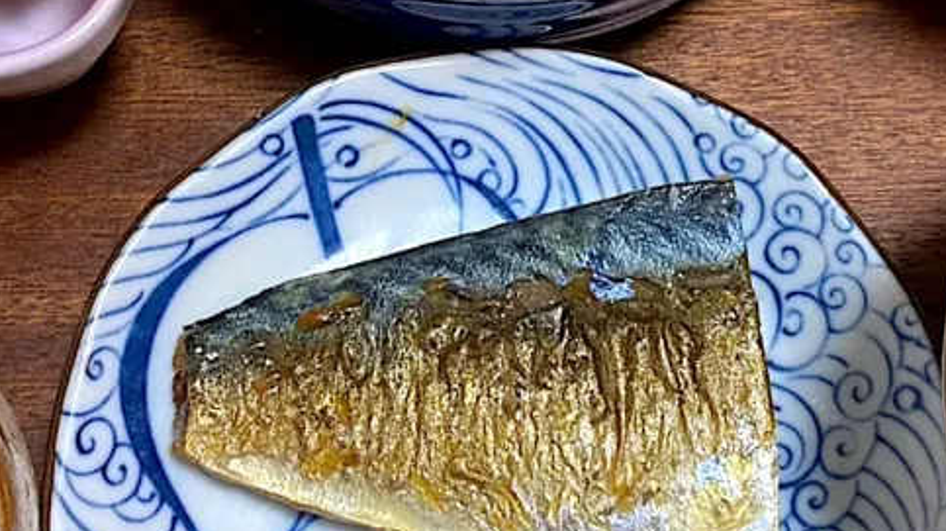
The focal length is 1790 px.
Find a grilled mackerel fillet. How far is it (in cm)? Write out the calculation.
Location: (527, 416)
Edges: (181, 345), (774, 463)
Size in pixels = sqrt((774 - 181)^2 + (463 - 345)^2) = 605 px
Real size: about 10.3 cm
Depth = focal length * real size / size in pixels = 1790 * 10.3 / 605 = 30.5 cm
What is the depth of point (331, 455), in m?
0.306
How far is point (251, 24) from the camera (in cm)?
35.9
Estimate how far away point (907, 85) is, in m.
0.361
